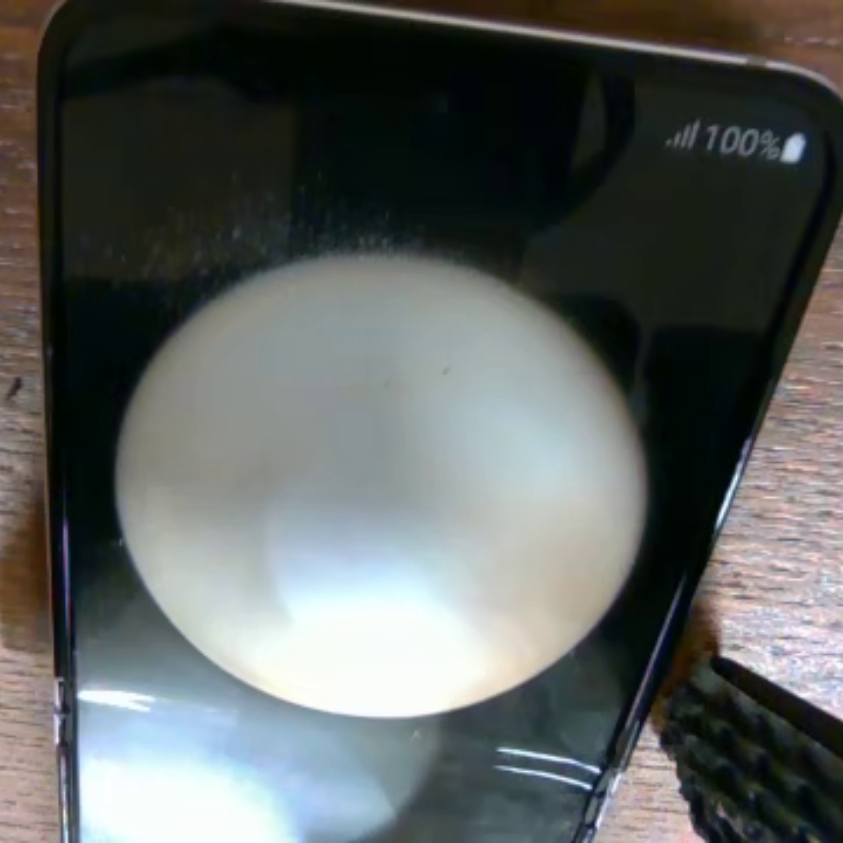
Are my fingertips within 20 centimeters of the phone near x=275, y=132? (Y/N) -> Y
